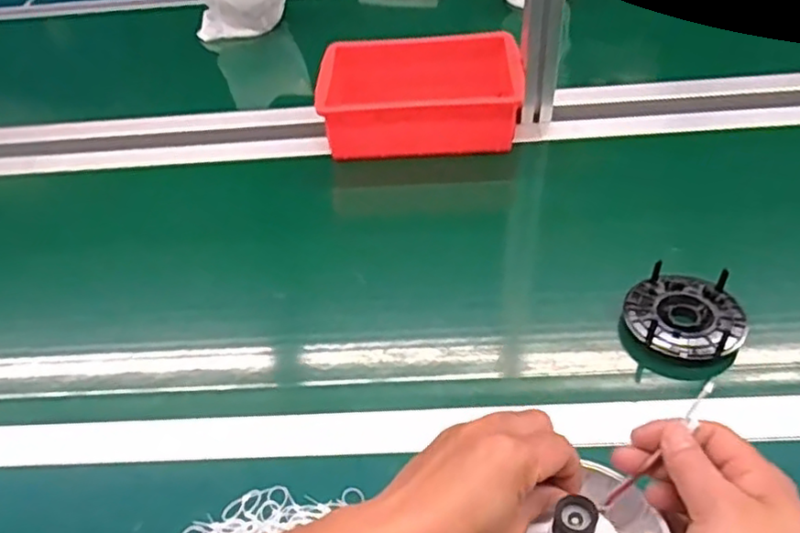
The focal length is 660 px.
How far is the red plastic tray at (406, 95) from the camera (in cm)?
82.5
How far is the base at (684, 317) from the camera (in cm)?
58.9
